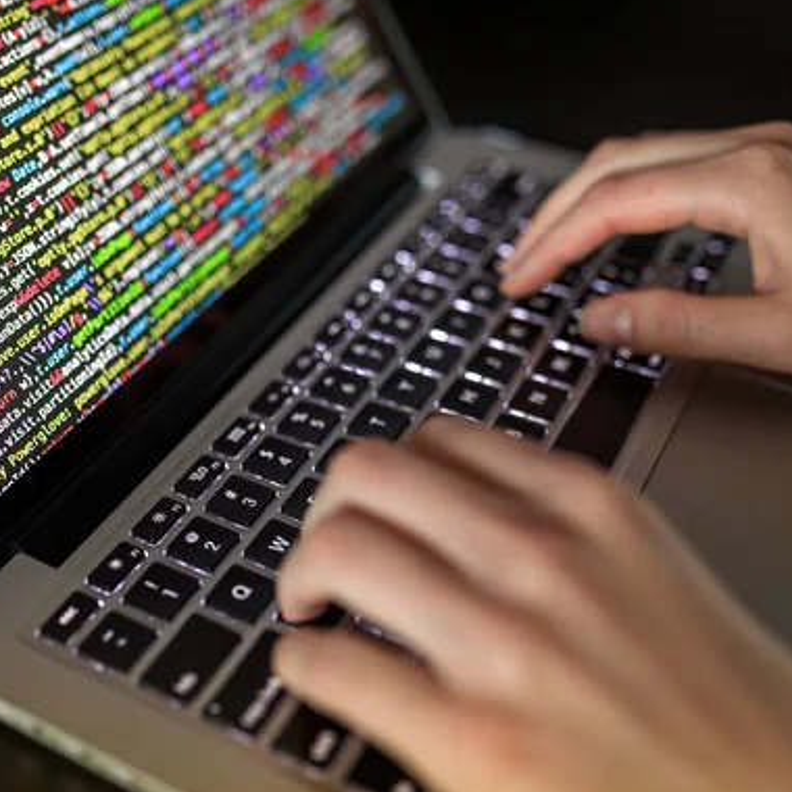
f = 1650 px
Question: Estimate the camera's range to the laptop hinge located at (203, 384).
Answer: 639 millimetres

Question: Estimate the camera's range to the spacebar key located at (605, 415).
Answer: 630 millimetres

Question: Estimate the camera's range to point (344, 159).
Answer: 723 millimetres

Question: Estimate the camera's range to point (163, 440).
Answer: 619 millimetres

